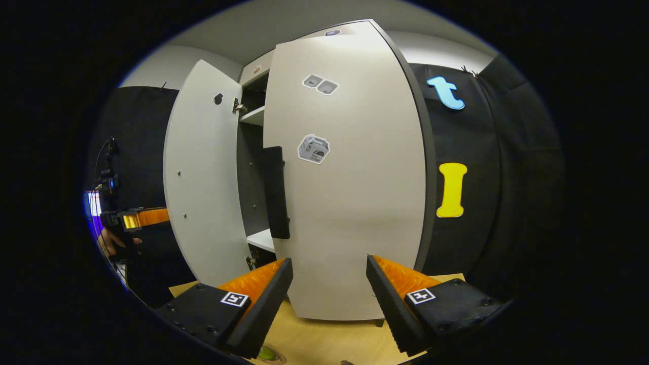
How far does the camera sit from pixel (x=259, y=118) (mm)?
Approximately 431 mm.
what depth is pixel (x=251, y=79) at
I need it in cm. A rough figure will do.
Approximately 38 cm.
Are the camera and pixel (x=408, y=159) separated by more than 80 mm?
Yes.
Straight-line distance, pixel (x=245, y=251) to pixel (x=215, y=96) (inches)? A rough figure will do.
Approximately 22 in.
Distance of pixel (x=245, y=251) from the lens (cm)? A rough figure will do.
Approximately 44 cm.
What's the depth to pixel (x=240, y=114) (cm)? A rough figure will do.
Approximately 42 cm.
